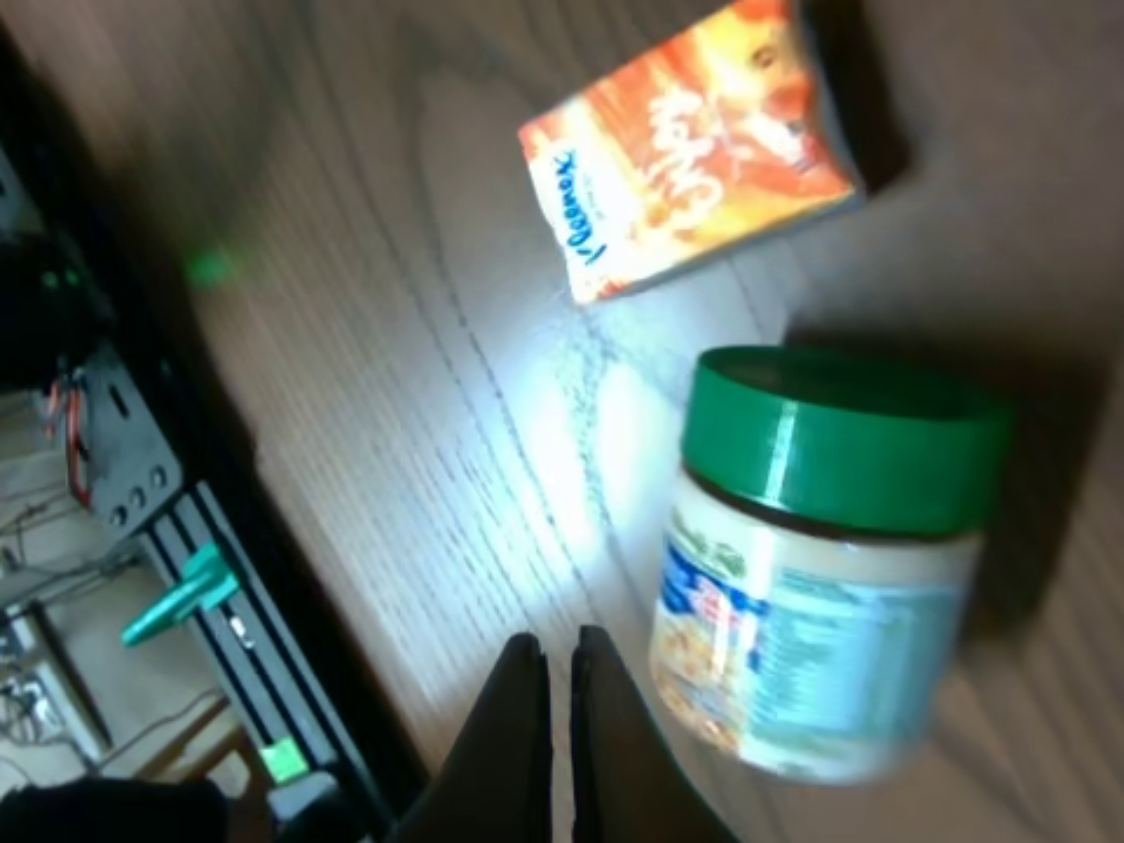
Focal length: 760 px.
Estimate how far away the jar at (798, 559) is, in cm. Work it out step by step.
Physical size: about 6.2 cm
Edges: (665, 530), (965, 597)
Apparent size = sqrt((965 - 665)^2 + (597 - 530)^2) = 307 px
Distance = focal length * physical size / apparent size = 760 * 6.2 / 307 = 15.3 cm
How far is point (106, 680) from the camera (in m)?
1.859
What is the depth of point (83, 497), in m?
0.335
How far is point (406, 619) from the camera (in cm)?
29.6
